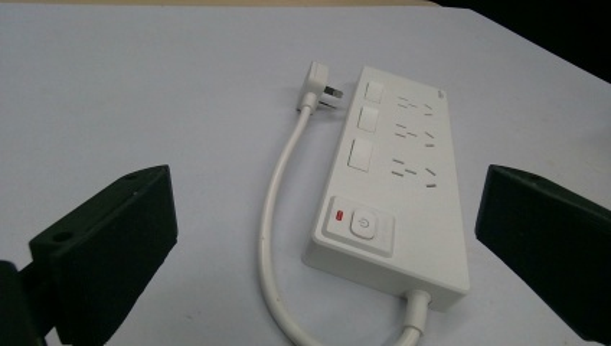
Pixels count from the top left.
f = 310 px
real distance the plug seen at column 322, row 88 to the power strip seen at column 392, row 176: 98 millimetres
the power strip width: 86 millimetres
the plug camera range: 257 millimetres
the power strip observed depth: 206 millimetres
